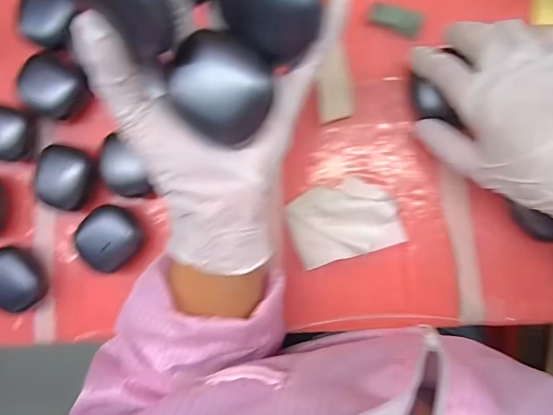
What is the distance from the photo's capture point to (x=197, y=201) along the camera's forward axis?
0.750 feet

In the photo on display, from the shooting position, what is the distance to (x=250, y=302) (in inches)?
11.00

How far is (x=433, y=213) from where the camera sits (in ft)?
1.073

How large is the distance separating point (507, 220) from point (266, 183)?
8.16 inches

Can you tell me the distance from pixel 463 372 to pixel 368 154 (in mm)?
177

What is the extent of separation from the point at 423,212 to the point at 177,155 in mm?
205

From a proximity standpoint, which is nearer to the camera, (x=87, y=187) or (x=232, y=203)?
(x=232, y=203)

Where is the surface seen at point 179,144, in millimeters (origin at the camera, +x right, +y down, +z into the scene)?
(-51, -33, 219)

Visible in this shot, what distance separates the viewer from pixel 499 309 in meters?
0.318

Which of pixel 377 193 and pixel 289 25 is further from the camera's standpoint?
pixel 377 193

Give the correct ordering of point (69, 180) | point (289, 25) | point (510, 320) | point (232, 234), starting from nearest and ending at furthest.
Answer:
point (289, 25), point (232, 234), point (510, 320), point (69, 180)

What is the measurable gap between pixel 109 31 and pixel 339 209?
0.687 ft

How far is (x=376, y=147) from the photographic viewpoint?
33.8 centimetres

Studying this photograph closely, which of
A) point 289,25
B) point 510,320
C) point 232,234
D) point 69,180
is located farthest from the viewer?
point 69,180

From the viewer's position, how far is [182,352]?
0.281 m

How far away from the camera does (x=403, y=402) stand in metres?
0.196

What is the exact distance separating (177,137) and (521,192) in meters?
0.205

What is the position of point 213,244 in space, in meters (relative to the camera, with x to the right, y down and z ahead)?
(-0.036, 0.021, 0.237)

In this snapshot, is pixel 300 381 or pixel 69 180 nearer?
pixel 300 381

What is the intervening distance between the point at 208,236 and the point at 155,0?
0.120 metres

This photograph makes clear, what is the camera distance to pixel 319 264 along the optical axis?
33.5 cm

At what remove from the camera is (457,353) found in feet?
0.799

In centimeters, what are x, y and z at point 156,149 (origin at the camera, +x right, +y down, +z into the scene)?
(-6.2, -3.0, 21.9)
